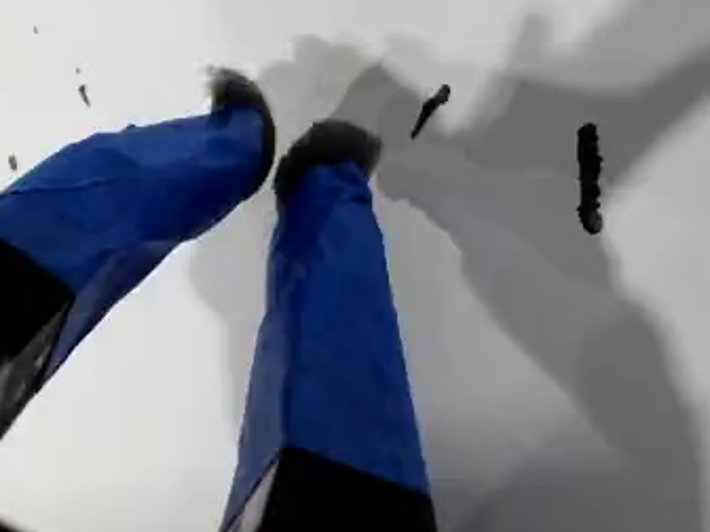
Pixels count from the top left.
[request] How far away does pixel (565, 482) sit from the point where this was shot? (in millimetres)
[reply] 187
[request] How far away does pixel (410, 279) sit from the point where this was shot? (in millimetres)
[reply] 188
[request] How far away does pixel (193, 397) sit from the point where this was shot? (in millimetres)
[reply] 217
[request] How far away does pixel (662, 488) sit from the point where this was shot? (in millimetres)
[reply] 180
